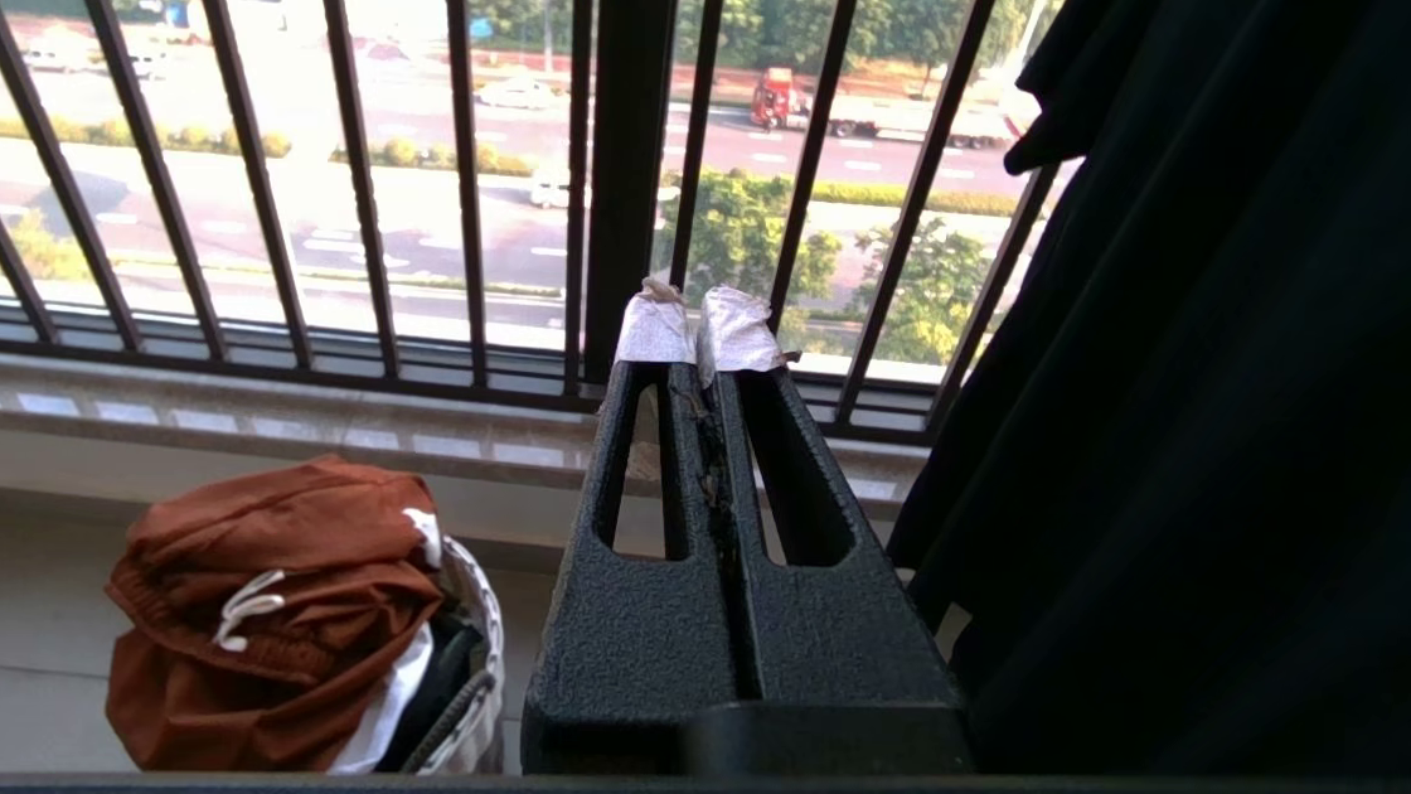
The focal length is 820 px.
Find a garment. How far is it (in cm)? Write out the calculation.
Pixel: (247, 684)
Endpoints: (126, 613), (434, 613)
Size in the image = 434 - 126 = 308 px
True size: about 27.1 cm
Depth = focal length * true size / size in the image = 820 * 27.1 / 308 = 72.1 cm
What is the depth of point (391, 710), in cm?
71.0
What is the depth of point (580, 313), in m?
1.088
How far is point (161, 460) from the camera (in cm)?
123.3
